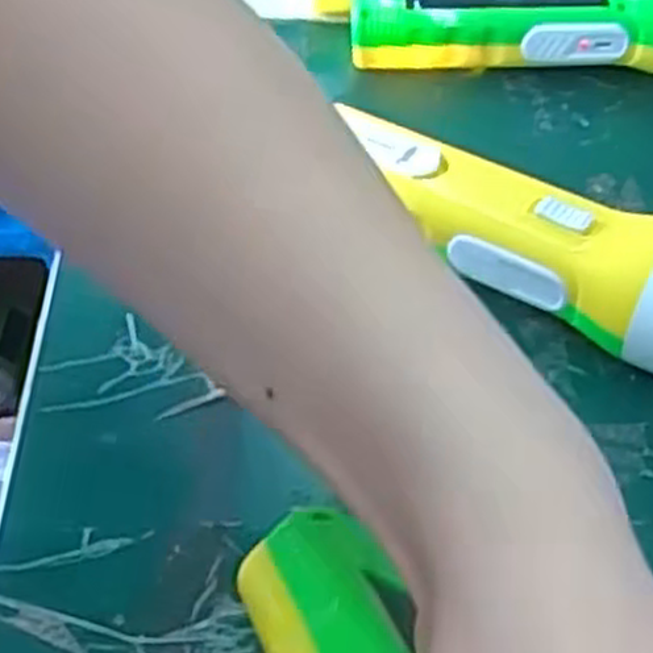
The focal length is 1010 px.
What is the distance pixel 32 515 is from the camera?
0.32 metres

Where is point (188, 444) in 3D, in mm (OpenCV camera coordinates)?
(-46, 40, 345)

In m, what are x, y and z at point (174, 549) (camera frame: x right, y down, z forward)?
(-0.047, 0.069, 0.317)

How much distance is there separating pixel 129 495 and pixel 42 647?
53 mm

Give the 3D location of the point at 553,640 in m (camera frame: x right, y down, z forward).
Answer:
(0.035, 0.049, 0.155)

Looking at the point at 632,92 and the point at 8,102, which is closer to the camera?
the point at 8,102

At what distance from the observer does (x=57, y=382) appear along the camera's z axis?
0.36 m

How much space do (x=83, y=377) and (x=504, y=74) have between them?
0.797 ft

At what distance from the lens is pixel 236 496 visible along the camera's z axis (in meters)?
0.33

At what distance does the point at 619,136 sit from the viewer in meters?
0.45

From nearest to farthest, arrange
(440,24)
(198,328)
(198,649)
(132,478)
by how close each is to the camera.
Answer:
(198,328) < (198,649) < (132,478) < (440,24)

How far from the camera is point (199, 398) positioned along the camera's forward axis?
1.159 ft

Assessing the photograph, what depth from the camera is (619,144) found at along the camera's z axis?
450 mm

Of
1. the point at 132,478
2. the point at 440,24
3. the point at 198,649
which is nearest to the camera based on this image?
the point at 198,649

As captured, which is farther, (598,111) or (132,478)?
(598,111)

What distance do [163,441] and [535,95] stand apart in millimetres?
244

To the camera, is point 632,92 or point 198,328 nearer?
point 198,328

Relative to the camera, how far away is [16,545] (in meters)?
0.32

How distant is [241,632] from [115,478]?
0.07 meters

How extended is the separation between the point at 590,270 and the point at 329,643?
0.579 feet

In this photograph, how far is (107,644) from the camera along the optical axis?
0.30 meters

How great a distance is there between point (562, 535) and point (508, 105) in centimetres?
33.8

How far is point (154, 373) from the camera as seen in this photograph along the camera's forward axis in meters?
0.36
